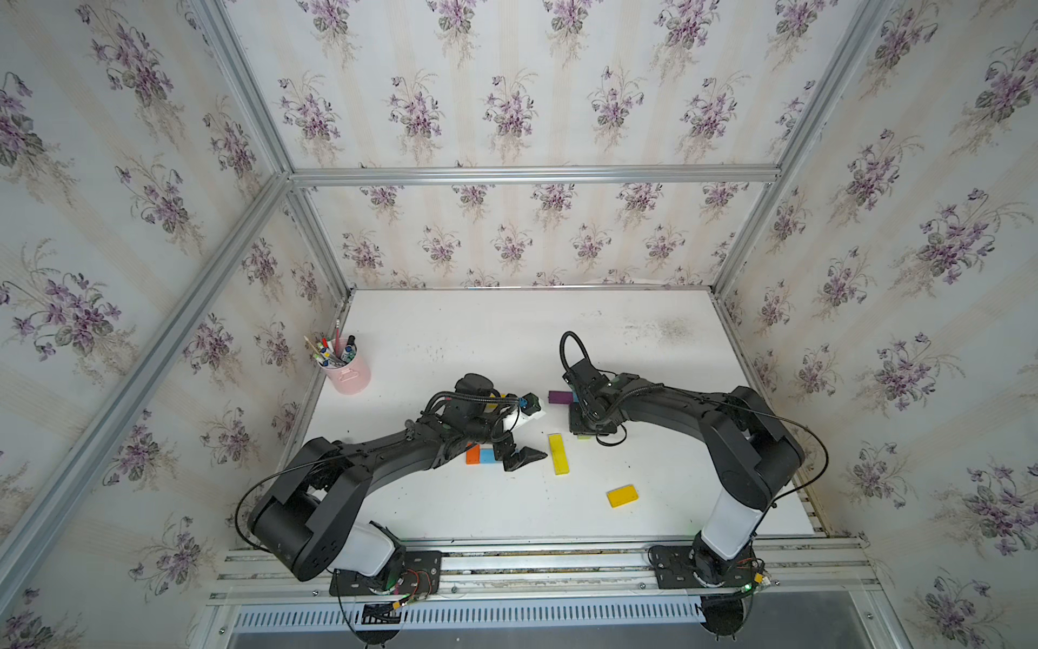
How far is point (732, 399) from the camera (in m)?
0.525
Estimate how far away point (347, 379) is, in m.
0.945
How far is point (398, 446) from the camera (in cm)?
55.2
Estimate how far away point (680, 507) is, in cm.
83.0
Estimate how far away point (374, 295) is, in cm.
125.2
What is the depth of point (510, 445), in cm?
73.3
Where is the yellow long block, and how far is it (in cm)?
(560, 461), 88.4 cm
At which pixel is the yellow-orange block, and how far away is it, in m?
(622, 496), 0.839 m
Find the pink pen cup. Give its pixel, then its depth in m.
(352, 378), 0.948 m
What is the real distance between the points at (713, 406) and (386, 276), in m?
1.019
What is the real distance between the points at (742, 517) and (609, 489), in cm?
34.1
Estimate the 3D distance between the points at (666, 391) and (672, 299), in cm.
70.1
